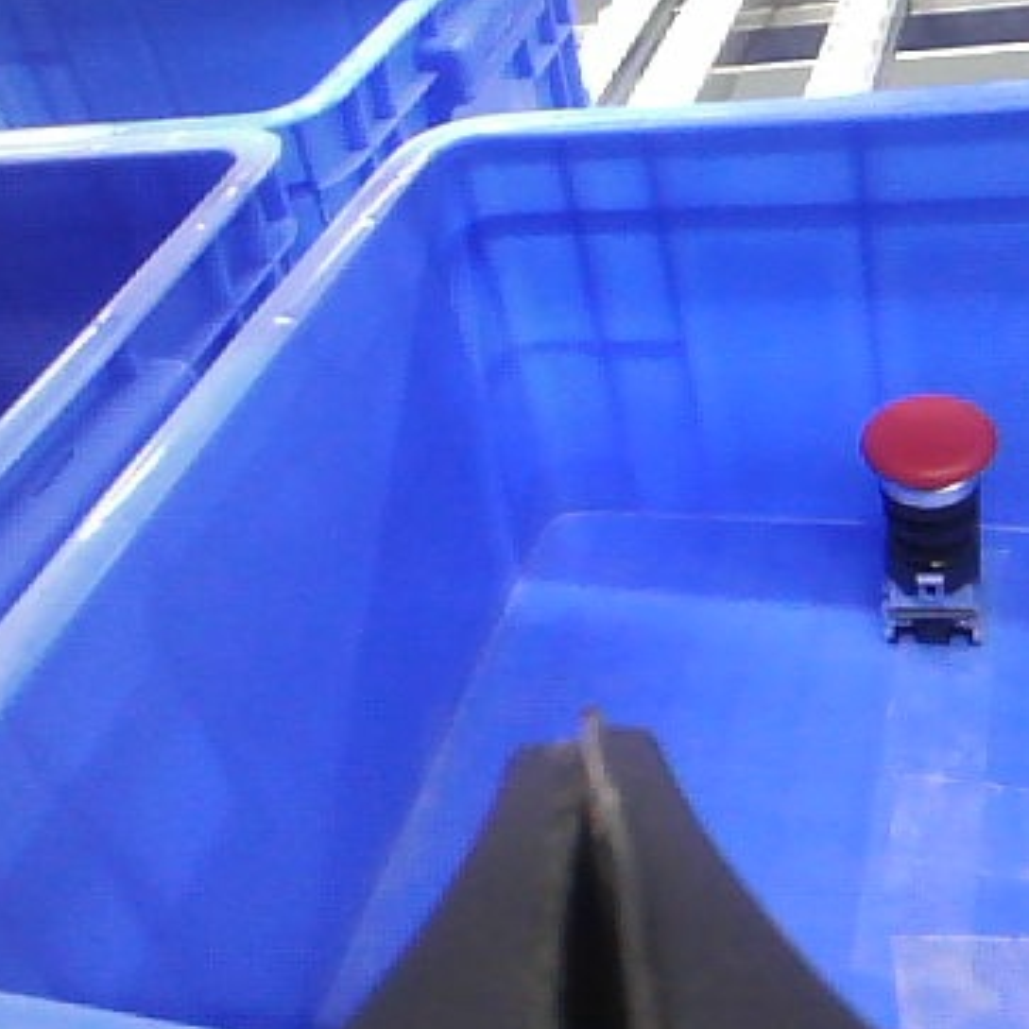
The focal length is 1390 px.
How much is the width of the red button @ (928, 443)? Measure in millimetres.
Around 38 millimetres across.
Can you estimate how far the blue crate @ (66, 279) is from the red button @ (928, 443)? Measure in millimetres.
Estimated: 331 millimetres.
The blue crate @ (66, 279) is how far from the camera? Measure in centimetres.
Approximately 54.0 centimetres.
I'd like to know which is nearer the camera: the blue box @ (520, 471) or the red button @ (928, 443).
The red button, it seems.
